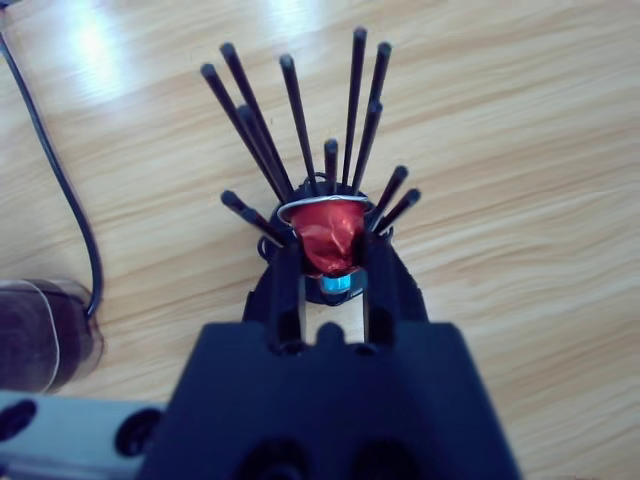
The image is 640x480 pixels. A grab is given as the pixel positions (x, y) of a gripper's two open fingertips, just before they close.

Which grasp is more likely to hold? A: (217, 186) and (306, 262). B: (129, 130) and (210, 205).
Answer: A

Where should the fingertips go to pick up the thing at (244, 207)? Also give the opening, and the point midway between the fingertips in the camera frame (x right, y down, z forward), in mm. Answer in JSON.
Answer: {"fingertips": [[242, 247], [279, 201]], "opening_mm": 28, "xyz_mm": [-32, -14, 143]}

